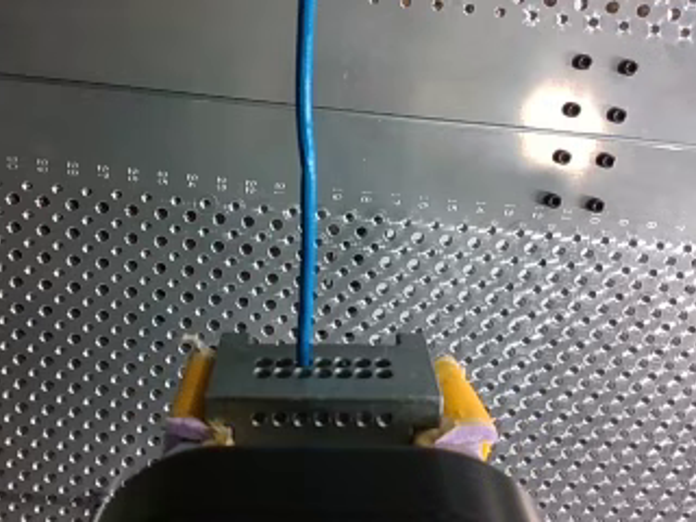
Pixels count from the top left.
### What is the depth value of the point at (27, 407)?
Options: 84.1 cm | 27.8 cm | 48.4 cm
48.4 cm

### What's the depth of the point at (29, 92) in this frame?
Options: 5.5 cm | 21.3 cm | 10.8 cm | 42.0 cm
42.0 cm

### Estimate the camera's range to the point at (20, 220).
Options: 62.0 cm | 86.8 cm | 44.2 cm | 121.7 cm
44.2 cm

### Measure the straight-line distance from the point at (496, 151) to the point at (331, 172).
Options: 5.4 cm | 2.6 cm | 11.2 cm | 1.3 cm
11.2 cm

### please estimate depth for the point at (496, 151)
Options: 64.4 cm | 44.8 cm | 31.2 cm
44.8 cm

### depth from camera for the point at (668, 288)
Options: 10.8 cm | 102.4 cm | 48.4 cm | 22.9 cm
48.4 cm

